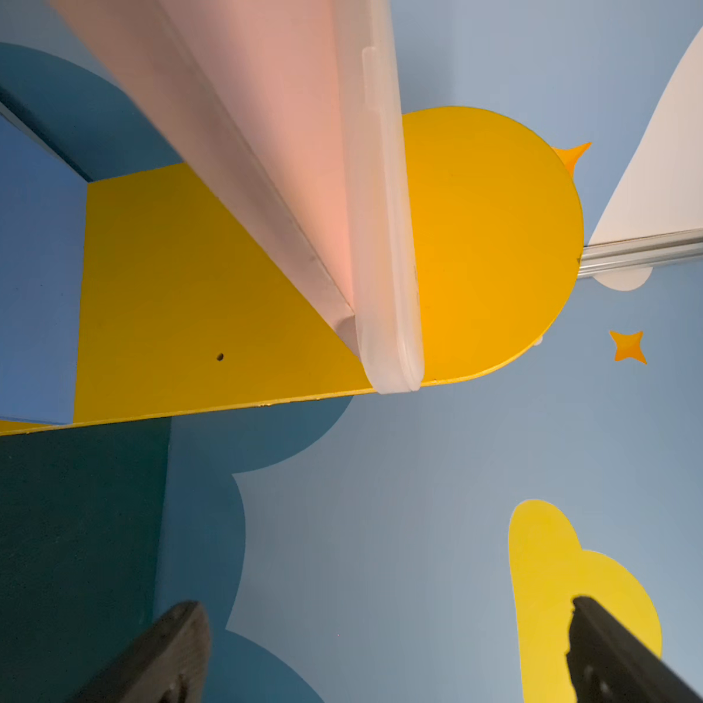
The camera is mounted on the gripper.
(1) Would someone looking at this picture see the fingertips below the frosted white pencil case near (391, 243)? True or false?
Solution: True.
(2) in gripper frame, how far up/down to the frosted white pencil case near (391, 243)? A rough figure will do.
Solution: Up 6cm.
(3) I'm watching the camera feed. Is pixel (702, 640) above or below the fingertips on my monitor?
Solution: Below.
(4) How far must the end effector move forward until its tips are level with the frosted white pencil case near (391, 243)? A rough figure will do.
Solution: About 10cm.
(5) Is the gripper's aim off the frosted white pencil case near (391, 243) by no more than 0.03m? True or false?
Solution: false
